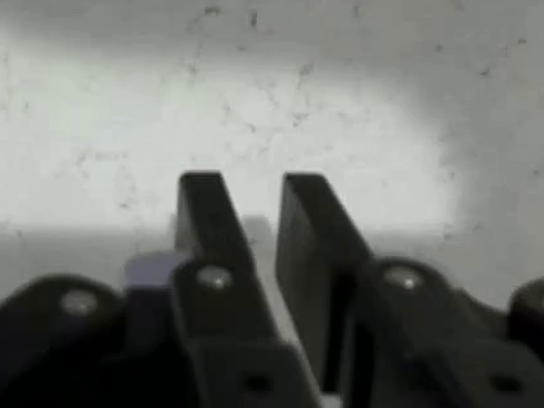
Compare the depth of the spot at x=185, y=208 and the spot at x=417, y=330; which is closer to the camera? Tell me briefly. The spot at x=417, y=330 is closer.
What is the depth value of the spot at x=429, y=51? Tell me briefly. 0.264 m, roughly.
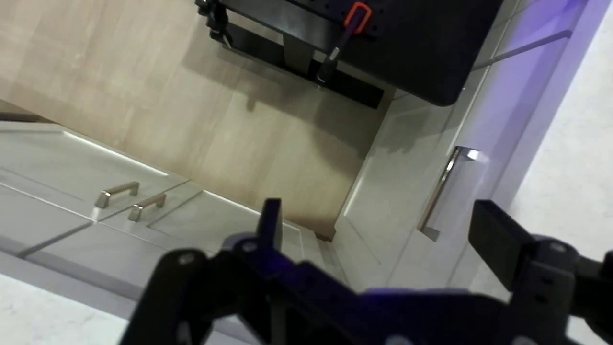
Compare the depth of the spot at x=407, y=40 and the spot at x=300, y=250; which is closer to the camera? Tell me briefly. The spot at x=407, y=40 is closer.
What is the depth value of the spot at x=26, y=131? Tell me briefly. 0.927 m, roughly.
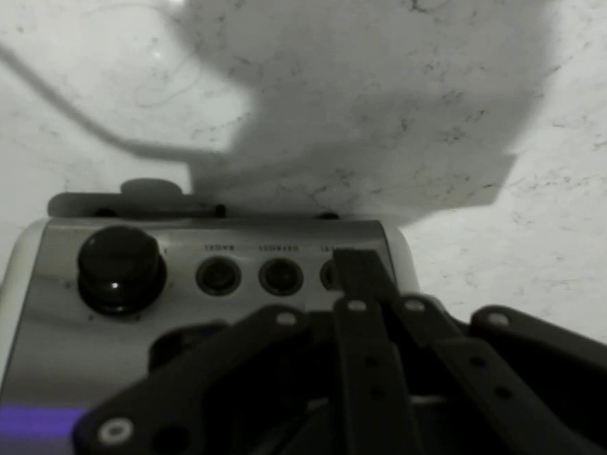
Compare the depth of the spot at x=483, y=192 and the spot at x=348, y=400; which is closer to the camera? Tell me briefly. The spot at x=348, y=400 is closer.
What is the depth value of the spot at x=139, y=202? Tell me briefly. 0.209 m, roughly.
